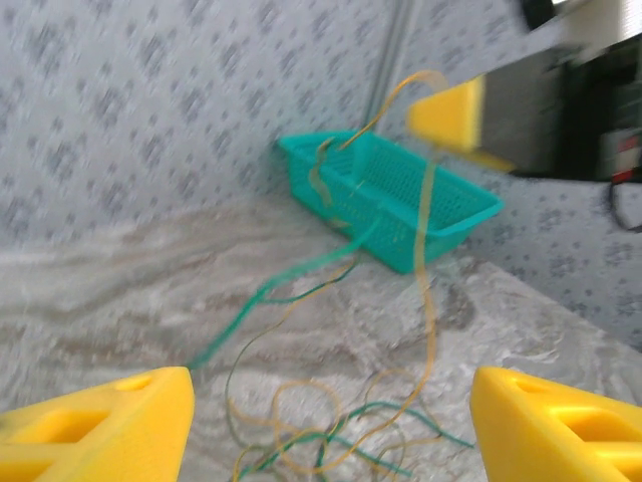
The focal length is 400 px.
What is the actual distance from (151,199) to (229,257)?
16.2 centimetres

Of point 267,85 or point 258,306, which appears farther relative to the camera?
point 267,85

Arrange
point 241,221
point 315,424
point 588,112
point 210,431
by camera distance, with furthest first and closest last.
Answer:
point 241,221 → point 315,424 → point 210,431 → point 588,112

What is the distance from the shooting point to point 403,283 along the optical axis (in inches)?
23.74

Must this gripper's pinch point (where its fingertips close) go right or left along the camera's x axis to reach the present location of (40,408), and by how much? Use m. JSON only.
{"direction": "left", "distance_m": 0.053}

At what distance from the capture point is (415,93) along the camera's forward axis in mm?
807

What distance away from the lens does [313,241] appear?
0.644 meters

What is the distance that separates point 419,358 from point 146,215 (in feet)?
1.487

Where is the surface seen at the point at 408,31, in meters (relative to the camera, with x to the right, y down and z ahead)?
(0.164, -0.415, 0.773)

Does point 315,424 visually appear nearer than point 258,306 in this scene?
Yes

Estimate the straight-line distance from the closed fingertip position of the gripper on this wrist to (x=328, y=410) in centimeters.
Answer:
32.9

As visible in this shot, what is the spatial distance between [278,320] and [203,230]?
210 millimetres

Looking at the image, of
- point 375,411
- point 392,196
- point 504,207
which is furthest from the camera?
point 392,196

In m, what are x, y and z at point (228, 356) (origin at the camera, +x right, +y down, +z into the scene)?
(-0.104, 0.123, 0.419)

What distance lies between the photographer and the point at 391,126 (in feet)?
2.840

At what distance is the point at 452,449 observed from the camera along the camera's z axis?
387mm

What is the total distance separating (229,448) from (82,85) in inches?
16.93

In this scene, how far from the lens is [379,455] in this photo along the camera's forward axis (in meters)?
0.365

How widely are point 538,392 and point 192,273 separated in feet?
1.604

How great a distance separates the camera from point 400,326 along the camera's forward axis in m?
0.520

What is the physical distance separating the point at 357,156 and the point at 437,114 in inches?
26.15

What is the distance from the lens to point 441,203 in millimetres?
762

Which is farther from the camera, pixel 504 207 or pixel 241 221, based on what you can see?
pixel 504 207

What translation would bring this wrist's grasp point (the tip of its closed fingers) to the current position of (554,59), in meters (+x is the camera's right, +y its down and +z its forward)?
(0.111, -0.125, 0.099)

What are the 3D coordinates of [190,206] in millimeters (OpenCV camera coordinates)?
(-228, -59, 660)

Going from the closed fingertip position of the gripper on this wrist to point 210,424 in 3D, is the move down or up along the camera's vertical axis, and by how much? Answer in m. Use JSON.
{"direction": "down", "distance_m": 0.130}

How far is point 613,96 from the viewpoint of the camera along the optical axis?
0.175 m
